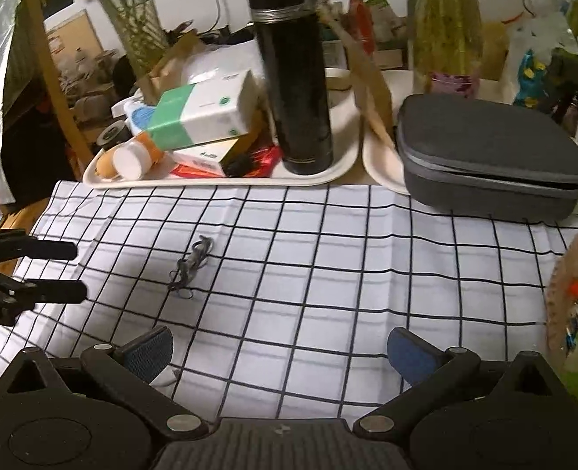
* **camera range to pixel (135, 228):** 38.5 cm
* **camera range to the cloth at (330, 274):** 30.2 cm
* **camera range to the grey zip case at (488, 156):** 25.5 cm
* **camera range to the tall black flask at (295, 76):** 29.7 cm
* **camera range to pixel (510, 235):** 28.8 cm
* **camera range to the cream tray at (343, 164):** 37.0 cm
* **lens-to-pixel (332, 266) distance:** 30.7 cm
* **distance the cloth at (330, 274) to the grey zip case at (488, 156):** 18.7 cm
